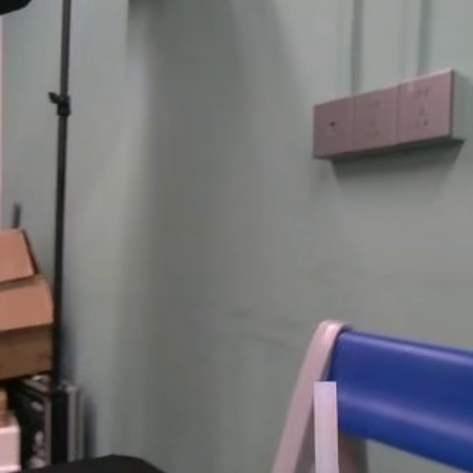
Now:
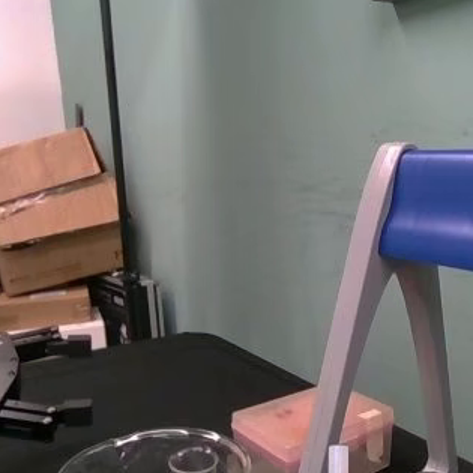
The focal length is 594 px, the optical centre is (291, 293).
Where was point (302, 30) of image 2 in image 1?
[247, 171]
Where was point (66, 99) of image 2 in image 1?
[4, 197]
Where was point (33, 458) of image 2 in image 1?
out of view
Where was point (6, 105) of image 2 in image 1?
out of view
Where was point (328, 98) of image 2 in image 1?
[267, 234]
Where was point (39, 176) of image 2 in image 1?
out of view
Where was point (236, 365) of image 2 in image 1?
out of view
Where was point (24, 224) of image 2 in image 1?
out of view
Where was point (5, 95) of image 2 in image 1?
out of view
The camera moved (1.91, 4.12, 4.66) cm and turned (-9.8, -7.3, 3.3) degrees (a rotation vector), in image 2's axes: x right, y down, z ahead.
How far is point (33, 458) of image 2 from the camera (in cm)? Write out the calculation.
Same point in image 1: out of view, so can't triangulate
Estimated depth ≈ 54.1 cm
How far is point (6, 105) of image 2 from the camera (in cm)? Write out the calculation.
Same point in image 1: out of view, so can't triangulate
Estimated depth ≈ 245.3 cm
